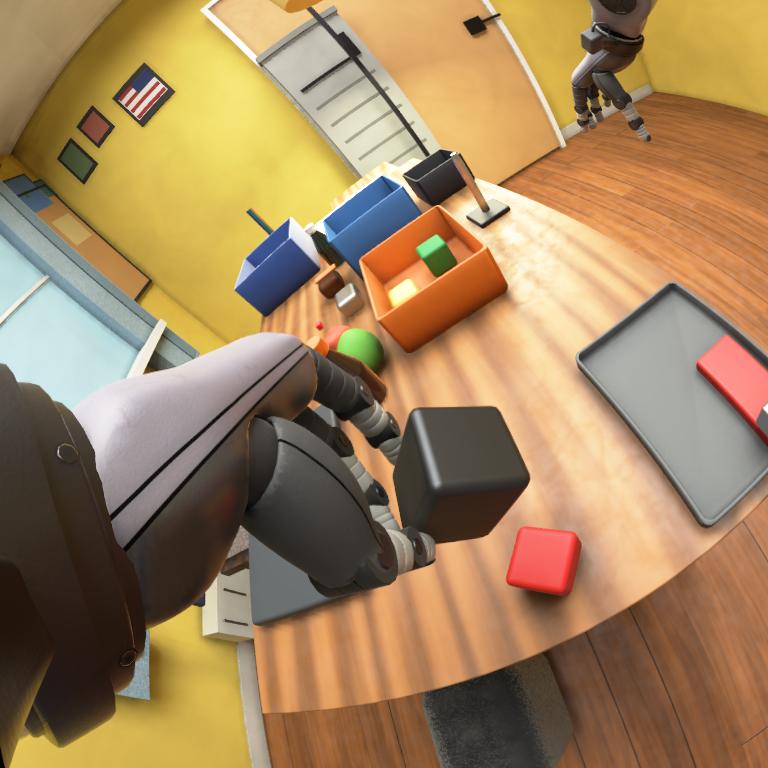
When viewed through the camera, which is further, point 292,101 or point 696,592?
point 292,101

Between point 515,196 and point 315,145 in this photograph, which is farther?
point 315,145

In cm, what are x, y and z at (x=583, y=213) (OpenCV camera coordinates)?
(104.0, -88.9, 154.6)

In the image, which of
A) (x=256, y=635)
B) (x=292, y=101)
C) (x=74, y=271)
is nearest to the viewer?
(x=256, y=635)

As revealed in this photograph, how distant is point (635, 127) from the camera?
0.984 ft

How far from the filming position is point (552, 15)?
1390 millimetres

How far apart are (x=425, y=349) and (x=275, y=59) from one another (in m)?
1.95

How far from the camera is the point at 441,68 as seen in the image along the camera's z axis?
1.59 meters

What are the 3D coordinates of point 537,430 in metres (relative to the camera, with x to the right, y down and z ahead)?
(0.156, 0.047, 0.343)

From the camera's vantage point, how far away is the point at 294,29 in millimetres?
1287

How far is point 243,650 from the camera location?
119.3 cm

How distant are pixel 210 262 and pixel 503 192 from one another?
216.4 centimetres

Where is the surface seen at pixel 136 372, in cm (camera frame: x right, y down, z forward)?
(-117.5, -5.5, 144.3)

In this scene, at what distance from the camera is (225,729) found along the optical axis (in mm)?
841

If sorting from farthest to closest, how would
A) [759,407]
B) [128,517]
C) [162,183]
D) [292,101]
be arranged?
[162,183], [292,101], [759,407], [128,517]

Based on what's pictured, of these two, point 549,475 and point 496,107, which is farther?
point 496,107

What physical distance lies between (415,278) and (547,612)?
551mm

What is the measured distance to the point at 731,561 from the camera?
21.00 inches

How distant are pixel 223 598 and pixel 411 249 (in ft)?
4.66

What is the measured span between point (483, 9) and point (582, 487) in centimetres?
267.4

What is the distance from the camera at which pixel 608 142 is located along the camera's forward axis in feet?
5.74

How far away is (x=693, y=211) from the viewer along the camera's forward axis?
1107mm

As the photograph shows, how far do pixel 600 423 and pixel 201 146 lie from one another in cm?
243.3
